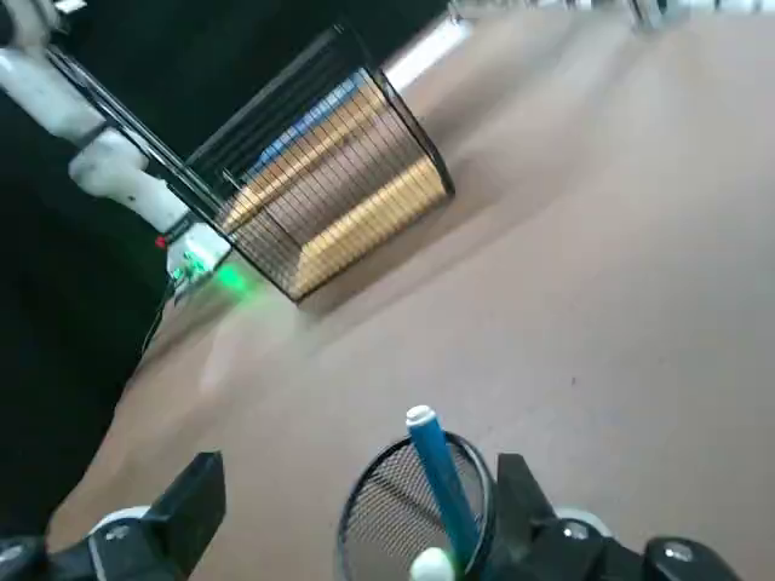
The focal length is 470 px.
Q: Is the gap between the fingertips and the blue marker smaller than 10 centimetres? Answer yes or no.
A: yes
